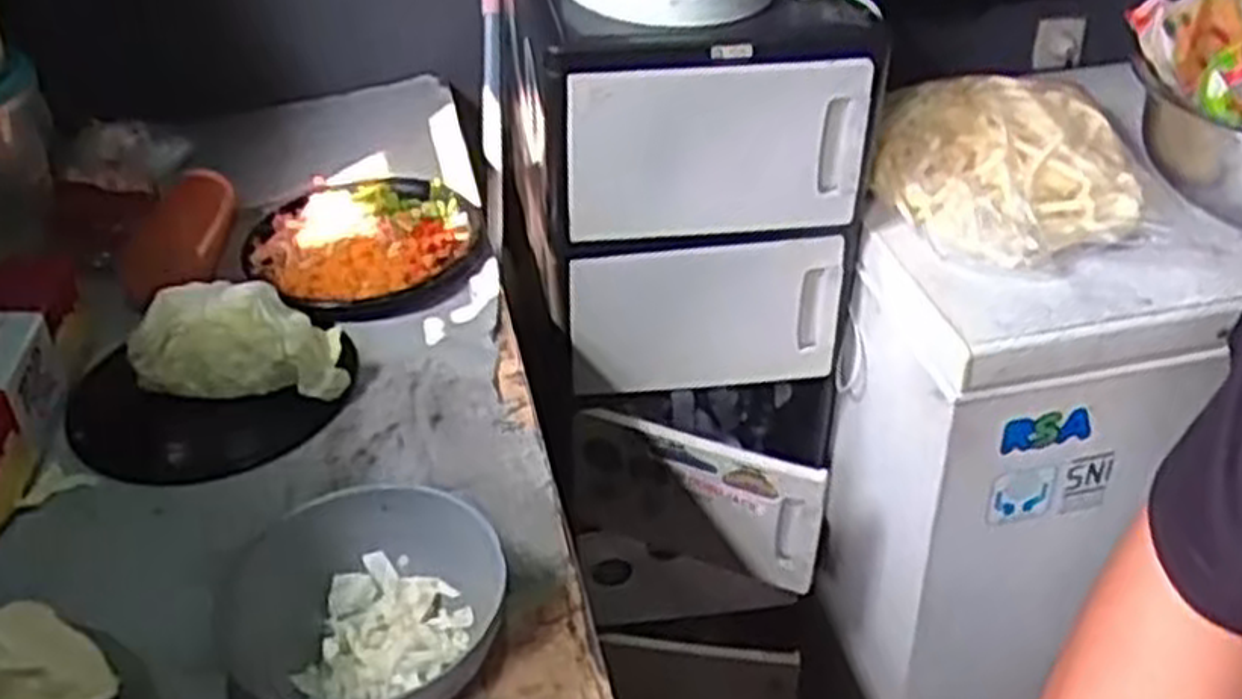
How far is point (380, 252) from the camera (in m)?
1.07
